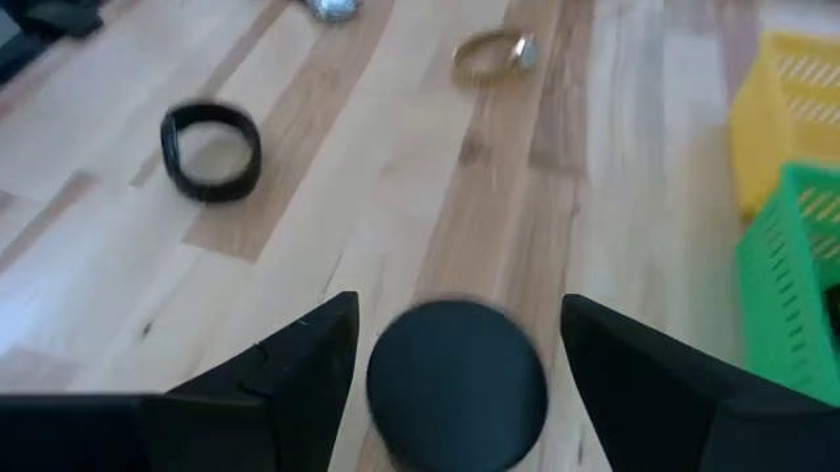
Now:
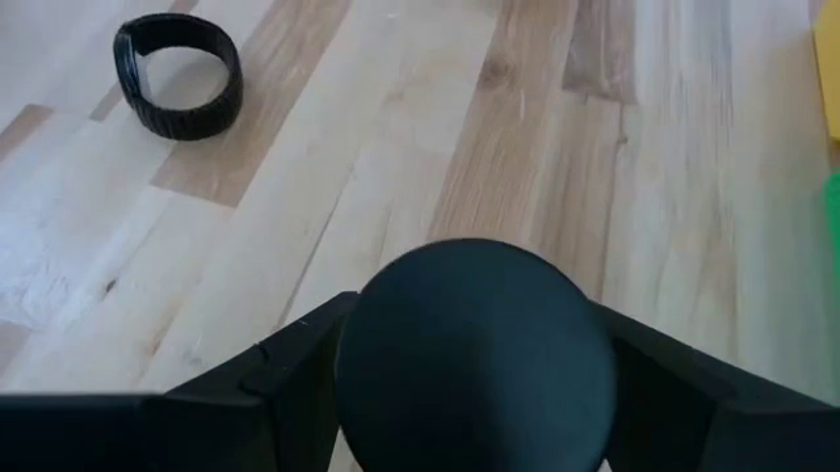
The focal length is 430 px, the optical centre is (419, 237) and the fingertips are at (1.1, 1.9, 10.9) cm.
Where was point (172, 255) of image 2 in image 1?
[201, 302]
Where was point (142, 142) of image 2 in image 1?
[175, 205]
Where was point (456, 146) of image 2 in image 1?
[439, 213]
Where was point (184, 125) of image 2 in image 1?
[213, 191]
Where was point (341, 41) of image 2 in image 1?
[344, 122]
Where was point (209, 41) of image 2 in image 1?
[234, 123]
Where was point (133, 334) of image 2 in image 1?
[166, 371]
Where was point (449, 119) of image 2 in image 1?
[433, 191]
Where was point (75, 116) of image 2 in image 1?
[118, 181]
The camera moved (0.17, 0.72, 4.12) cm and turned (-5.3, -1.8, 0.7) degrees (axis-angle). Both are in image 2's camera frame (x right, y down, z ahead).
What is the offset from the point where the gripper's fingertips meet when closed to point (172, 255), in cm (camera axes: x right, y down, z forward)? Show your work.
Match in image 1: (201, 302)
Lens distortion: small
Without the rotation = (201, 302) rotated by (5.3, 1.8, -0.7) degrees = (220, 264)
Disparity in x = 220 - 172 = 48 px
Pixels from centre = 220 - 419 = -199 px
Depth = (focal length * move right - pixels from centre * move ahead) / disparity = (430 * 0.17 - (-199) * 4.12) / 48 = (73.1 - (-819.88)) / 48 = 892.98 / 48 = 18.6 cm
Right of the camera = (x - centre x) * depth / focal length = (172 - 419) * 18.6 / 430 = -10.7 cm
Down from the camera = (y - centre y) * depth / focal length = (255 - 237) * 18.6 / 430 = 0.8 cm
From the fingertips = (right, down, depth) - fingertips = (-10.7, 0.8, 18.6) - (1.1, 1.9, 10.9) = (-11.8, -1.1, 7.7) cm
Is that point where the fingertips would close? no
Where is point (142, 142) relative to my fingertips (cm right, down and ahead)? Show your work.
Match in image 1: (175, 205)
Lens distortion: small
Without the rotation = (175, 205) rotated by (5.3, 1.8, -0.7) degrees = (189, 168)
Disparity in x = 189 - 142 = 47 px
Pixels from centre = 189 - 419 = -230 px
Depth = (focal length * move right - pixels from centre * move ahead) / disparity = (430 * 0.17 - (-230) * 4.12) / 47 = (73.1 - (-947.6)) / 47 = 1020.7 / 47 = 21.7 cm
Right of the camera ≈ -14.2 cm
Down from the camera ≈ -4.9 cm
From the fingertips = (right, down, depth) - fingertips = (-14.2, -4.9, 21.7) - (1.1, 1.9, 10.9) = (-15.3, -6.8, 10.8) cm
Is that point where the fingertips would close? no
